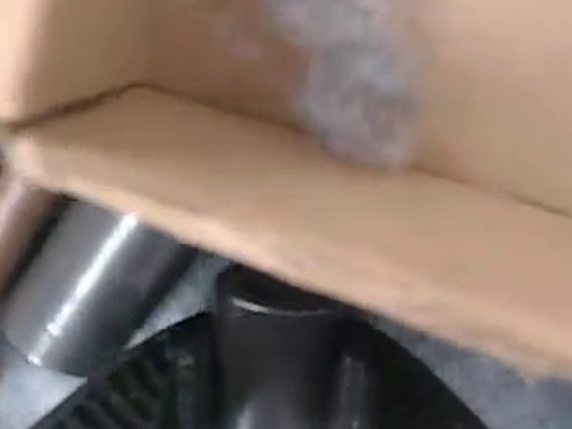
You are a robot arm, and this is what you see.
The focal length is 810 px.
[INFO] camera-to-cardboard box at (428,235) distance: 9.0 cm
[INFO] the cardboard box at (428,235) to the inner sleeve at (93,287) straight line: 5.2 cm
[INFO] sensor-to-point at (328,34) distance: 10.8 cm
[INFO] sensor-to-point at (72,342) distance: 11.9 cm
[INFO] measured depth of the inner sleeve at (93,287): 11.6 cm
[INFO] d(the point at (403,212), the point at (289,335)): 2.7 cm
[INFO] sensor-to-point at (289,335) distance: 11.1 cm
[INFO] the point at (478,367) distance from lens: 12.5 cm
